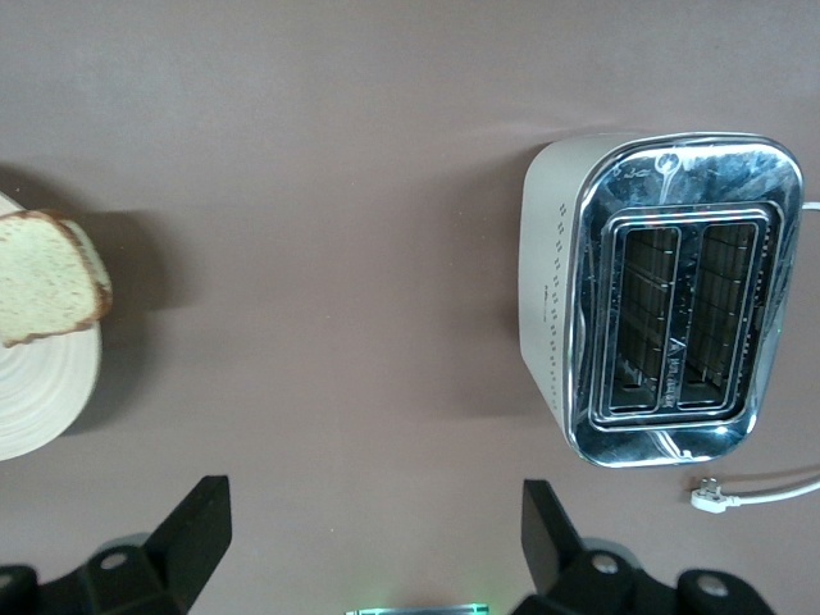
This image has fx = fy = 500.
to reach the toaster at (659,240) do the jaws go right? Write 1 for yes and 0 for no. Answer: 1
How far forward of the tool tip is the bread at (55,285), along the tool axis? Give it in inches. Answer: 12.1 in or so.
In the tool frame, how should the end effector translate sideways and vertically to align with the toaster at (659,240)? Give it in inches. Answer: Go 7.2 in to the right and 3.4 in up.
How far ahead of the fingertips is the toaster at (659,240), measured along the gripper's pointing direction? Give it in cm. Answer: 18.7 cm ahead.
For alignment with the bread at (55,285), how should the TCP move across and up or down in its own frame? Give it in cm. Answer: The alignment correction needed for the bread at (55,285) in the tool frame is 32.1 cm to the left and 4.8 cm up.
